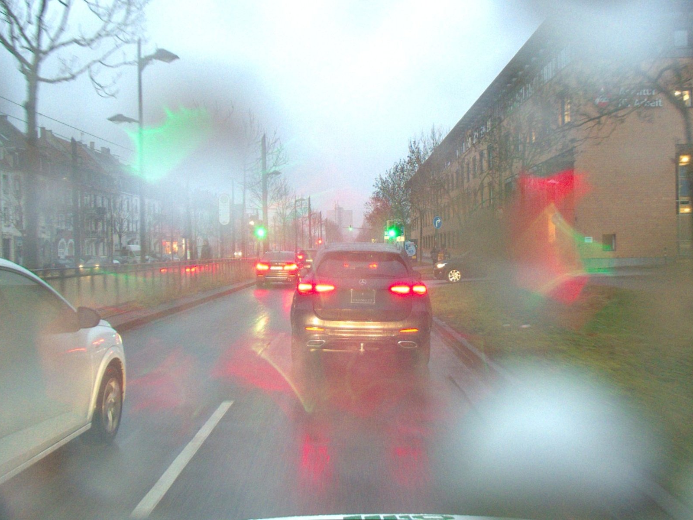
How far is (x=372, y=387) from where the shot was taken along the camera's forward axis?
825 cm

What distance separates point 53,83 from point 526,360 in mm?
9698

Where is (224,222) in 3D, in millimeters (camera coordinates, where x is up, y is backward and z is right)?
(1646, -31884, -5536)

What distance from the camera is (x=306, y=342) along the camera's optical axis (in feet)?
27.4

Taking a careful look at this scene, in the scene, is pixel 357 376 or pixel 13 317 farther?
pixel 357 376

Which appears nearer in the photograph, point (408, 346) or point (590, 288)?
point (408, 346)

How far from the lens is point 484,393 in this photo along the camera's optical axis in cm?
804

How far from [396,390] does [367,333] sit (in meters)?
0.73

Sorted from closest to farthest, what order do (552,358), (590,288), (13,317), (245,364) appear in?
(13,317) → (245,364) → (552,358) → (590,288)

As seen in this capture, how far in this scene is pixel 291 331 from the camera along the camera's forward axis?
8.32 meters

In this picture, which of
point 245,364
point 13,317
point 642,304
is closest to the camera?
point 13,317

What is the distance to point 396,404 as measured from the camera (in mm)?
8194

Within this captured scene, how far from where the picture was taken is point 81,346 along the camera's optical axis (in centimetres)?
488

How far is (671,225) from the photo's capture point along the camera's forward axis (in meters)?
38.5

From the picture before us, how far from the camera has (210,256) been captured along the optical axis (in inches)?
1096

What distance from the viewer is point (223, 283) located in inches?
1080

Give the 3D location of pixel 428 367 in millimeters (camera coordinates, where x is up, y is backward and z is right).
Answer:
(-1217, -8300, 975)

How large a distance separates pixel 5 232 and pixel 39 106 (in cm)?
7156

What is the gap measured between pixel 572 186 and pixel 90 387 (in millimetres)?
44049

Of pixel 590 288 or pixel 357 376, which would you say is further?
pixel 590 288

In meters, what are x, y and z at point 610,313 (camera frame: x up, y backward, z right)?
(-0.95, -12.80, 4.87)

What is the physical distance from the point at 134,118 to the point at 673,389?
48.4 feet

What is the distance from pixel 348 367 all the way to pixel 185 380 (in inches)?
74.7
